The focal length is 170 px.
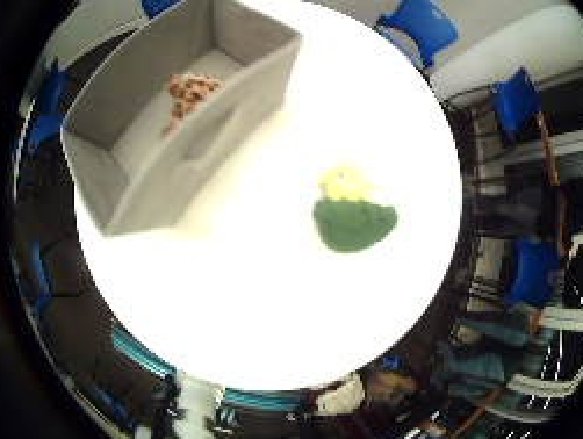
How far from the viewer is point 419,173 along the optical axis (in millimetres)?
353

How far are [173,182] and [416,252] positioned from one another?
1.680 feet

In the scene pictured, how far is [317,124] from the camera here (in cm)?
31.4

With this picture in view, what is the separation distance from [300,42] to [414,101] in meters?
0.417

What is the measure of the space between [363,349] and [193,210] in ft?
1.596

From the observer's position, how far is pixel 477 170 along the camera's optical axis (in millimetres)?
1269

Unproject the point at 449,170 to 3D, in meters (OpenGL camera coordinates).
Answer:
(0.478, 0.139, -0.372)

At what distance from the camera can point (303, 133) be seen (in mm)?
312

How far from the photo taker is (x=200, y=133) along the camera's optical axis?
17.1 centimetres

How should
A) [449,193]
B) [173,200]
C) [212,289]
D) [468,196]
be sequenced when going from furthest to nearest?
[468,196] > [449,193] > [212,289] > [173,200]

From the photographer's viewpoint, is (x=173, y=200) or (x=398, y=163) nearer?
(x=173, y=200)

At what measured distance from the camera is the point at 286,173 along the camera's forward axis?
12.23 inches

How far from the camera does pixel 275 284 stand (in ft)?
1.032

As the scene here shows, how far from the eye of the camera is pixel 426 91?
35.4 cm

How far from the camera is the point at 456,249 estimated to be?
1.321 m

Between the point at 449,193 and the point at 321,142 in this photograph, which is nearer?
the point at 321,142

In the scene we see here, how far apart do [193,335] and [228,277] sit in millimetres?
159

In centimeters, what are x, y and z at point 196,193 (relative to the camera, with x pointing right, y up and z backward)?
(-16.9, 4.1, -28.6)

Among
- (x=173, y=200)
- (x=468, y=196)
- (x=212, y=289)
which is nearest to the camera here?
(x=173, y=200)

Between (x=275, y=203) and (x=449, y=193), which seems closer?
(x=275, y=203)

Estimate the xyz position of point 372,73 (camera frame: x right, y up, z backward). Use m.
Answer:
(0.205, 0.392, -0.325)

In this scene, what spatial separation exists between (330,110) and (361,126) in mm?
77

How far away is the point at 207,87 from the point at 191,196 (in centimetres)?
17.4
